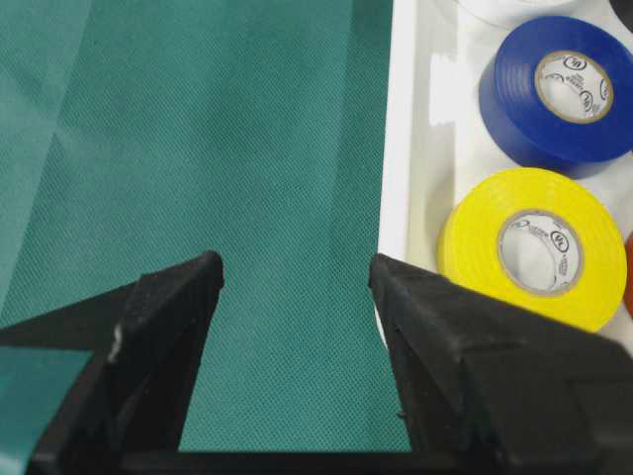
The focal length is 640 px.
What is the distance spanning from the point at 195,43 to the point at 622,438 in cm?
25.7

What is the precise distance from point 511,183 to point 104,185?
167mm

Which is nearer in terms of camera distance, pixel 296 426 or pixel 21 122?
pixel 296 426

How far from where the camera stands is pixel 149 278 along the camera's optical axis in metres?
0.124

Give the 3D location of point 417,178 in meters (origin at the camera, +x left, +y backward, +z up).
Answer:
(-0.046, -0.280, 0.030)

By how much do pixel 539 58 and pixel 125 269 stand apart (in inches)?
7.92

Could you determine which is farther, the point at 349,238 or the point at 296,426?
the point at 349,238

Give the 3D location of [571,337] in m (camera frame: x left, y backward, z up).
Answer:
(-0.038, -0.093, -0.013)

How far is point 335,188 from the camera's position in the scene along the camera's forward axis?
277 mm

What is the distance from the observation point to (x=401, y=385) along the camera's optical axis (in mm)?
132

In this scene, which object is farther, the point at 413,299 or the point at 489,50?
the point at 489,50

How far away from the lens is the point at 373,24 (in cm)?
30.6

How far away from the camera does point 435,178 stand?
11.10 inches

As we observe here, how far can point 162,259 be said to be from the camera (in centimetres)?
25.6

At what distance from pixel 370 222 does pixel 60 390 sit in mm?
206

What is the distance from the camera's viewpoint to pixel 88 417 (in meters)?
0.078

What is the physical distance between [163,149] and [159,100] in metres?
0.024

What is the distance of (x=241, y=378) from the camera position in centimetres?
24.6

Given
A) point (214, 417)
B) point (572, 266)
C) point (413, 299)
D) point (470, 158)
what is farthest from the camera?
point (470, 158)

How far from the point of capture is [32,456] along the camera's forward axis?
0.077 m

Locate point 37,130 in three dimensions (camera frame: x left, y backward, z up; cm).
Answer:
(11.4, -26.6, 4.8)

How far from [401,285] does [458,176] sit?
169mm

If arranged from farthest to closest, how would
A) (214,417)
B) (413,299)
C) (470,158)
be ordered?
(470,158)
(214,417)
(413,299)
